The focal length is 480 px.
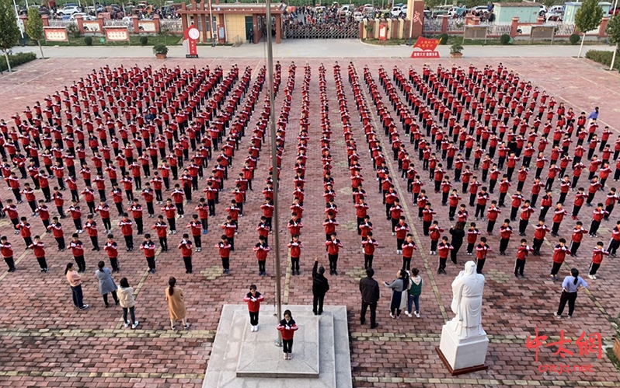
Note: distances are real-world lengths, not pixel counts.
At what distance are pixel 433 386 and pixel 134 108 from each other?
17.8 m

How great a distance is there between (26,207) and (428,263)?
39.5 feet

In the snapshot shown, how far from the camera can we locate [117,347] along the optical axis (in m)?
9.15

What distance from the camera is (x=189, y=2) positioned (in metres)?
64.5

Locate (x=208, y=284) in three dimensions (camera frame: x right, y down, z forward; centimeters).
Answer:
(-232, 208, 1101)

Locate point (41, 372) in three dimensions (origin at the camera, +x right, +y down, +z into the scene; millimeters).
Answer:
(-4812, 3204, 8615)

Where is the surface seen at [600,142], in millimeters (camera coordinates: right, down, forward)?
(11389, -2006, 18814)

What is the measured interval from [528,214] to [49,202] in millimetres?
13939

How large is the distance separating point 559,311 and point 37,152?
691 inches

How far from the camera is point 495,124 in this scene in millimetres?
19971

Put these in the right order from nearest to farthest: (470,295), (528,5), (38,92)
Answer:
(470,295) < (38,92) < (528,5)

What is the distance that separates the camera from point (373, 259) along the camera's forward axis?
39.3 ft

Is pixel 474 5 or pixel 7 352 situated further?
pixel 474 5

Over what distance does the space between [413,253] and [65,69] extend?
29890 millimetres

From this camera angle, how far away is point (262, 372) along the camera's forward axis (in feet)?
27.0

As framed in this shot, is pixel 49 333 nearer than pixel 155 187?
Yes

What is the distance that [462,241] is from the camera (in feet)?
41.1

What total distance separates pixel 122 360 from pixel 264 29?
39.7m

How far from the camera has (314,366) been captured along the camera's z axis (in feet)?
27.5

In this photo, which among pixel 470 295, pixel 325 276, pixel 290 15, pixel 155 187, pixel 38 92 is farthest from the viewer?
pixel 290 15

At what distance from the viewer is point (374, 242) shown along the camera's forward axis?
11.1 m

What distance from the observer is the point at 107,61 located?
35446mm

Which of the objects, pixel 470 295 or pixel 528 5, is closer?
pixel 470 295
